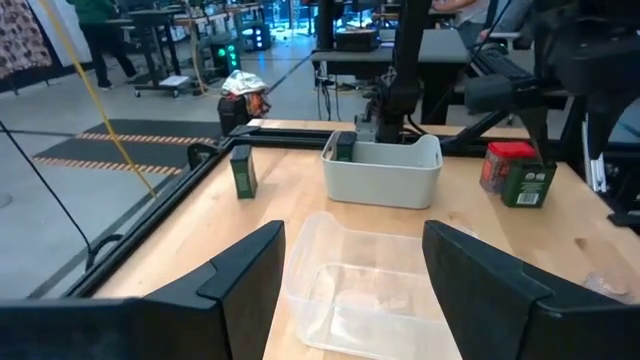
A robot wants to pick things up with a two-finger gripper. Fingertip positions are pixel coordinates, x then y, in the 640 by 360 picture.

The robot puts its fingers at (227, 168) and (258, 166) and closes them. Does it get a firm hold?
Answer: Yes

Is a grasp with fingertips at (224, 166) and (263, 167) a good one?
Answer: Yes

